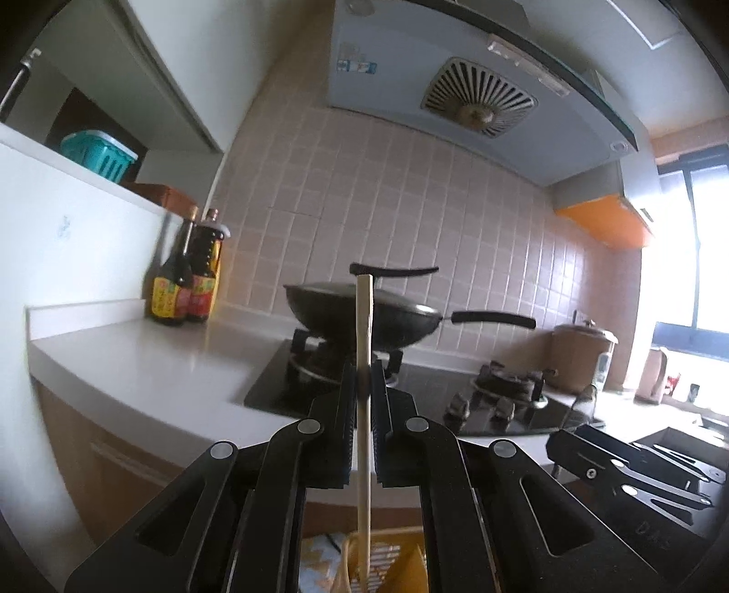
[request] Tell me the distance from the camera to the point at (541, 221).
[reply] 0.927 metres
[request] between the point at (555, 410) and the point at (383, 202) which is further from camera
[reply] The point at (383, 202)
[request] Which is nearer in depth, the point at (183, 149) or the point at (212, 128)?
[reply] The point at (212, 128)
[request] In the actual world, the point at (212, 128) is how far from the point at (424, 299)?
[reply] 0.817 metres
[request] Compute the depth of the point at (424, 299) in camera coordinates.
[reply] 0.864 metres
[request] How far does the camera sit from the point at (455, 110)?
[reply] 0.676 metres
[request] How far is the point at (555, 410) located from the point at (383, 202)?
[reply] 0.753 metres
